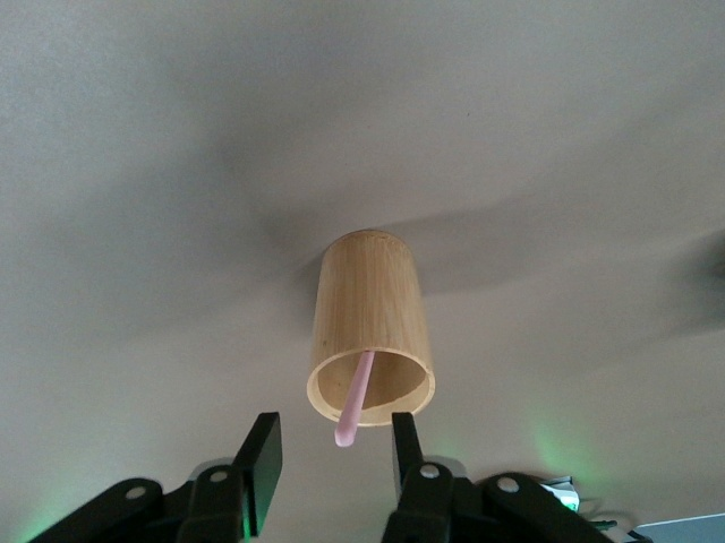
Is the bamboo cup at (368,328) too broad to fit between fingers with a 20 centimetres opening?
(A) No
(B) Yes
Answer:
A
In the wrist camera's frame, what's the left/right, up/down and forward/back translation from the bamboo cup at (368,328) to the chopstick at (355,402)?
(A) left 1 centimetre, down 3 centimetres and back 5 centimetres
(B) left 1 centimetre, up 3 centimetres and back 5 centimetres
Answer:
A
